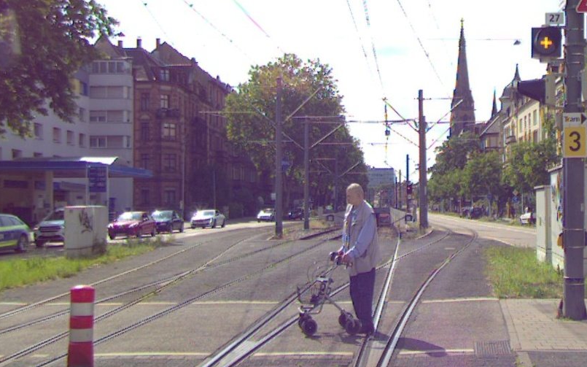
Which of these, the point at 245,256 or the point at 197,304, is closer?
the point at 197,304

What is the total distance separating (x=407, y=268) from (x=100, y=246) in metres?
10.5

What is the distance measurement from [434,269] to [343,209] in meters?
6.36

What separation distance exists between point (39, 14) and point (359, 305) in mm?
33486

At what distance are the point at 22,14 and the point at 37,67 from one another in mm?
3762

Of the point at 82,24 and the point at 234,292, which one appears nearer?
the point at 234,292

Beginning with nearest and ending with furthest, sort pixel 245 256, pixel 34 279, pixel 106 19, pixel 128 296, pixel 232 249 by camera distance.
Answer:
1. pixel 128 296
2. pixel 34 279
3. pixel 245 256
4. pixel 232 249
5. pixel 106 19

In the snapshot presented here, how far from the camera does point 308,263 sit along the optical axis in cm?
1656

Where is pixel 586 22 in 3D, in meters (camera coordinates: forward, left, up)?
(8.72, -3.72, 1.97)

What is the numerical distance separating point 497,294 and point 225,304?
3.95 m

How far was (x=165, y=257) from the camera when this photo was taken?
18.7 meters

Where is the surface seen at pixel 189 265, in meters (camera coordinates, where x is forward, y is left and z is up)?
(16.14, 2.22, -1.74)

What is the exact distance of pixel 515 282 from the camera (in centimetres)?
1124

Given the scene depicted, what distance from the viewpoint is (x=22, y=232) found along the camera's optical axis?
29.1m

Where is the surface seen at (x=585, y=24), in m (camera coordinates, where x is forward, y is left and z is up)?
(8.73, -3.71, 1.94)

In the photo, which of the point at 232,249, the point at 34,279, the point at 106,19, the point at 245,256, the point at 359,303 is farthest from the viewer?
the point at 106,19

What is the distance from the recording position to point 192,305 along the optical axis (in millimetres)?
10348

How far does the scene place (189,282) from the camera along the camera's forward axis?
1305 centimetres

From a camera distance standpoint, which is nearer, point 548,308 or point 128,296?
point 548,308

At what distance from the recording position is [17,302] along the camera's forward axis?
37.3 feet

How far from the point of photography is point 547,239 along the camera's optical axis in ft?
51.7

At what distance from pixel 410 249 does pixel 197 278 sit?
8022mm

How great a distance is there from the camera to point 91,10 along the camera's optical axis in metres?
37.3
